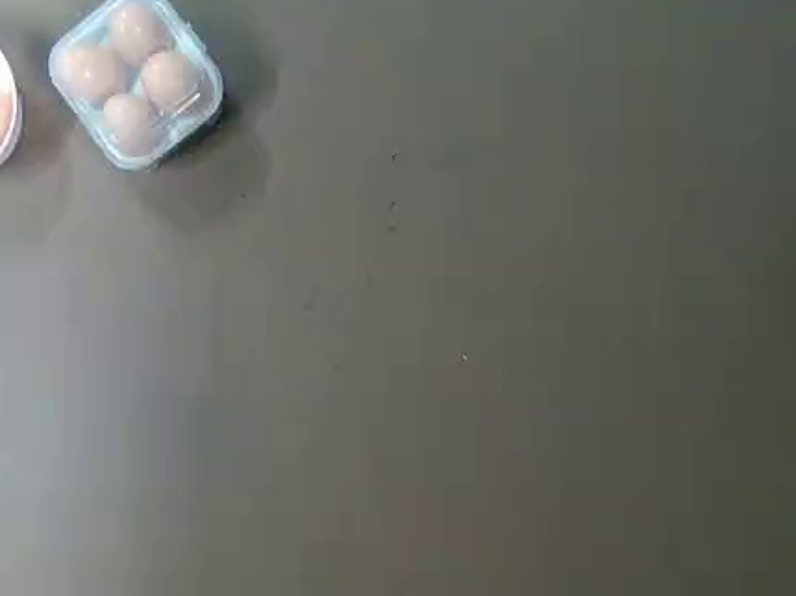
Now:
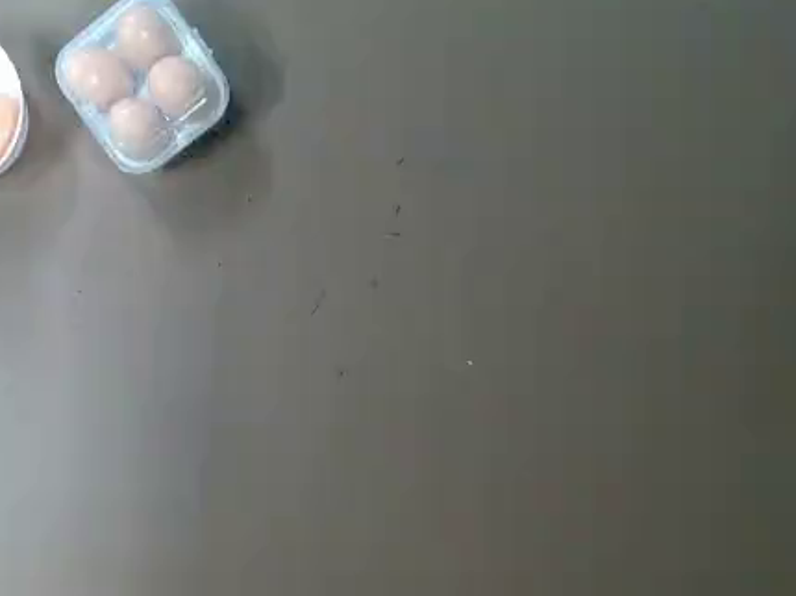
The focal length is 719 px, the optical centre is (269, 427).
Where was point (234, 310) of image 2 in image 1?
[229, 305]
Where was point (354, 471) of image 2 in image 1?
[349, 466]
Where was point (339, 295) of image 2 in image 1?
[334, 290]
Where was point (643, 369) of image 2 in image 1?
[637, 363]
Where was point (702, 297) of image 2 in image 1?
[696, 291]
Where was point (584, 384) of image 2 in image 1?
[578, 378]
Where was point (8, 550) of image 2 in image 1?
[4, 546]
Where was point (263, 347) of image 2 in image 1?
[258, 342]
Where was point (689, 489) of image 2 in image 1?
[684, 483]
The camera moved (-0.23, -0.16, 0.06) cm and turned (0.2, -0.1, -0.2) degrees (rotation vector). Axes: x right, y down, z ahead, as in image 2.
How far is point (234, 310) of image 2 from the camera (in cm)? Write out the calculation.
Match in image 1: (229, 305)
Lens distortion: small
Without the rotation = (229, 305) rotated by (-0.2, 0.1, 0.2) degrees = (231, 307)
Parallax in x = 231 − 234 = -3 px, too small to triangulate
Depth ≈ 58.2 cm
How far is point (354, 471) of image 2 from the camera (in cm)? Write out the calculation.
Match in image 1: (349, 466)
Lens distortion: small
Without the rotation = (349, 466) rotated by (-0.2, 0.1, 0.2) degrees = (350, 469)
Parallax in x = 350 − 354 = -4 px, too small to triangulate
Depth ≈ 60.2 cm
